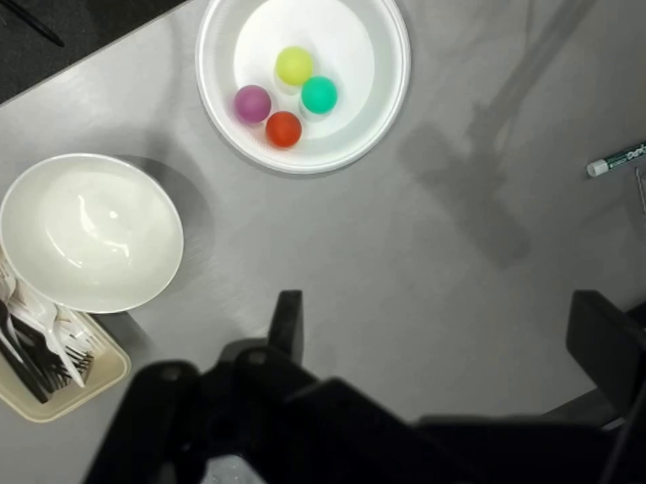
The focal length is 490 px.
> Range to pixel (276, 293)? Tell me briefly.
645 mm from the camera.
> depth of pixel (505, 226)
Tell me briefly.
644 mm, roughly.
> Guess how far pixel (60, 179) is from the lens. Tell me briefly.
That's 533 mm.
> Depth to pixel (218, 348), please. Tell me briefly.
I'd estimate 666 mm.
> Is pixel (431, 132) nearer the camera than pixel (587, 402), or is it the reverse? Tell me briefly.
Looks like pixel (431, 132).
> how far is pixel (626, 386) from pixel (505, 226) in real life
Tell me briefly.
Roughly 545 mm.
